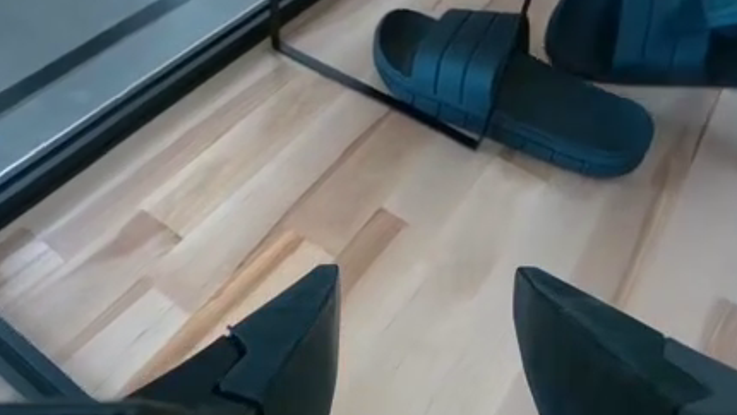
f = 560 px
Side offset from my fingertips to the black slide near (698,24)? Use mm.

Maybe 196mm right.

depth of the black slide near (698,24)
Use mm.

I'd estimate 357mm.

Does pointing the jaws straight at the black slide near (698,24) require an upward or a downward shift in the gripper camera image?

Up in the wrist-cam view.

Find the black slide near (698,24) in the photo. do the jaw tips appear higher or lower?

The jaw tips are lower in the photo.

